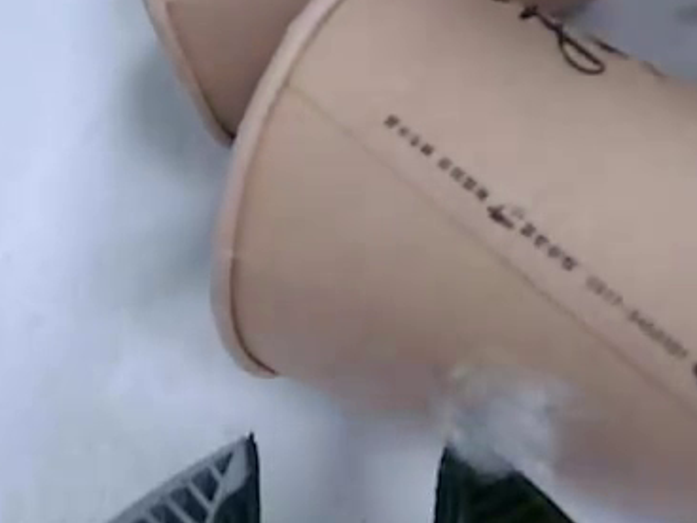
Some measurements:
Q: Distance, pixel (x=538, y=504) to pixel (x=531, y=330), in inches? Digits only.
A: 0.9
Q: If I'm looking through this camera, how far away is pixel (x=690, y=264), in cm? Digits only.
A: 9.9
